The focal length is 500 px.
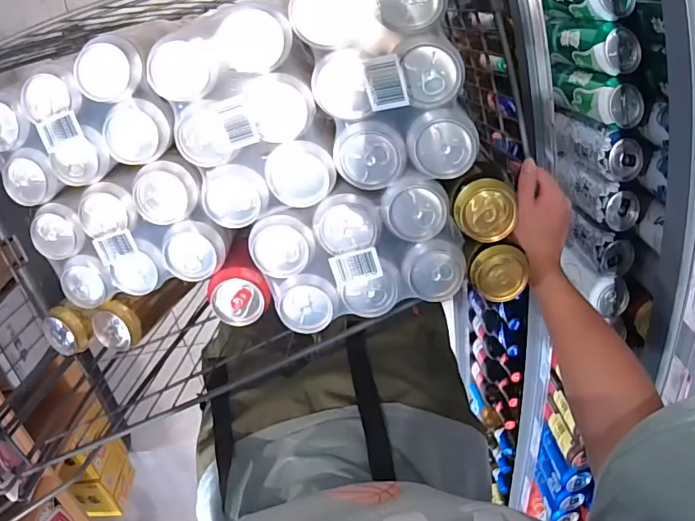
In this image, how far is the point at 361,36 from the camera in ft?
1.25

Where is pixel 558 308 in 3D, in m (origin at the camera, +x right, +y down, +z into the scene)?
(0.211, 0.041, 0.468)

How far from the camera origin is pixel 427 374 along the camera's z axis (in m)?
0.63

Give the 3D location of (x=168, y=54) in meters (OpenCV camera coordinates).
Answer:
(-0.145, -0.181, 0.385)

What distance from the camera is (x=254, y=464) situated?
56.6 centimetres

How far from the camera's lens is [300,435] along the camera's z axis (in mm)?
584

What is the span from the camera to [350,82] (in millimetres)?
401

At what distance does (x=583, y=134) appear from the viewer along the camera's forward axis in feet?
1.95

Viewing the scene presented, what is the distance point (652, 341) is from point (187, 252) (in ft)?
1.61

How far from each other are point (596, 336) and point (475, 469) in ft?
0.74

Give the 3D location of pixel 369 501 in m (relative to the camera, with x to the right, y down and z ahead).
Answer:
(0.021, 0.186, 0.362)

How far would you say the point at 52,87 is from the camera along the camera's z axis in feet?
1.27

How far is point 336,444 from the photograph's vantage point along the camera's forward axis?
550 millimetres

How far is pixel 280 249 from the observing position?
478mm
